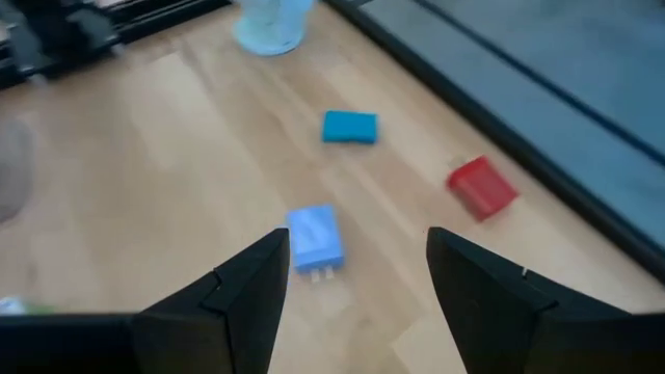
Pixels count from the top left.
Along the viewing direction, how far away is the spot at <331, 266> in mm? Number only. 321
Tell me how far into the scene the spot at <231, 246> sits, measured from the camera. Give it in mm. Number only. 336
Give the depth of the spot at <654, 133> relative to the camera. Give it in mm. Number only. 1477
